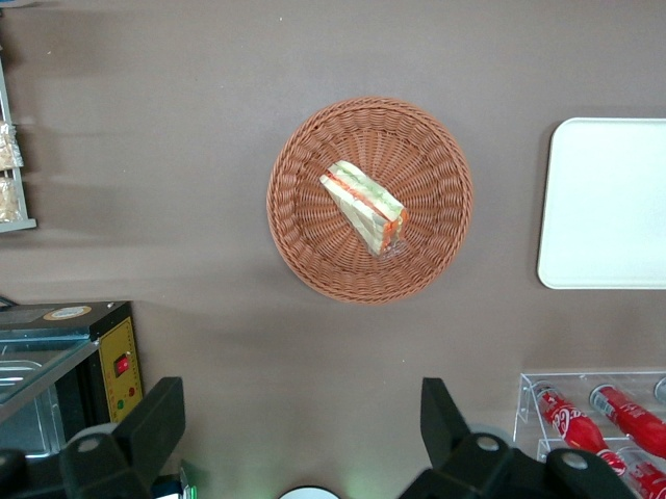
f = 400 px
Edge to edge, the basket spans 295 millimetres.
The range from the camera to the basket is 613 millimetres.
The distance from the basket at (303,250) to the sandwich at (364,205) is 135 millimetres.
The camera sees the tray at a depth of 629 millimetres.
